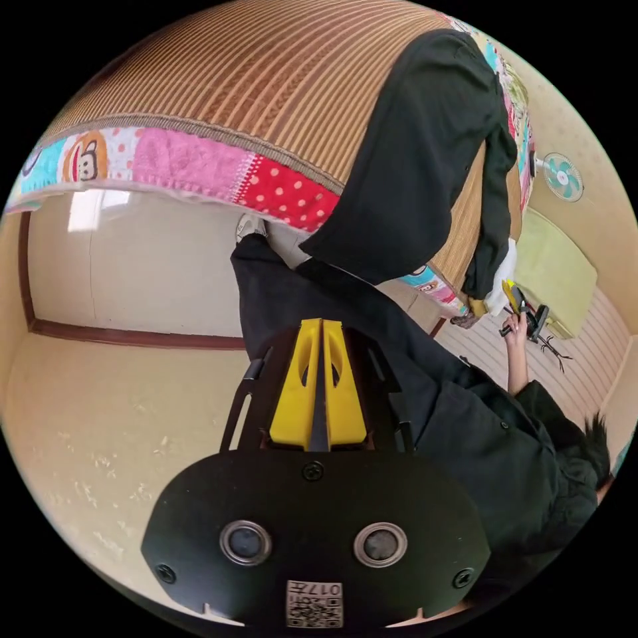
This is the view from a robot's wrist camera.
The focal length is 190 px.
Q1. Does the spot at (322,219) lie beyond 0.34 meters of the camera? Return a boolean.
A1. False

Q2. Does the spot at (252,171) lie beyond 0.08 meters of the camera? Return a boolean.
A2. True

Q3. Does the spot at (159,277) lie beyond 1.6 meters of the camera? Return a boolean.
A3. False

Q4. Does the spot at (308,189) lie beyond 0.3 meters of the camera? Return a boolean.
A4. False

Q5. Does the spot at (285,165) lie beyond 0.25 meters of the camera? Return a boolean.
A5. False

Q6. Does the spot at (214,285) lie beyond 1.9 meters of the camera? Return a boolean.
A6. False

